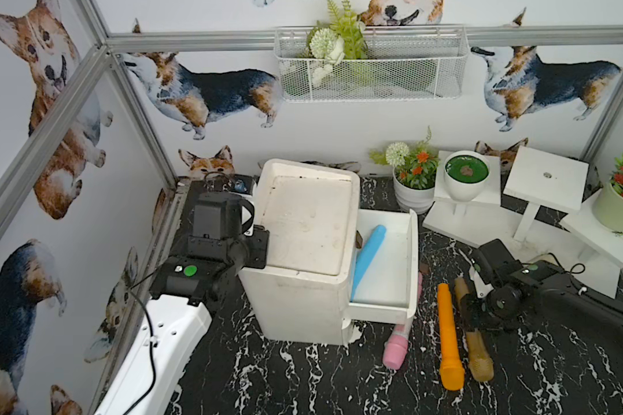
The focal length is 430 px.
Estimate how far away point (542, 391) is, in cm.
86.1
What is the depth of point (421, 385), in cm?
86.6
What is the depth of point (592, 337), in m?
0.55
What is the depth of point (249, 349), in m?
0.91
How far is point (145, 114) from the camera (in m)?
1.08
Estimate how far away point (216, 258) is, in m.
0.57
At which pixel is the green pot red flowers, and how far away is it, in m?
(622, 206), 0.845 m
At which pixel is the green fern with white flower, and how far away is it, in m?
(327, 49), 0.835 m
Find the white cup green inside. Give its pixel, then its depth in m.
(465, 173), 0.925 m
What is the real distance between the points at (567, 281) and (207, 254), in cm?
50.0
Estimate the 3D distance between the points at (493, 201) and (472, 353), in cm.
33.7
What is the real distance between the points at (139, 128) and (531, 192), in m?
0.94
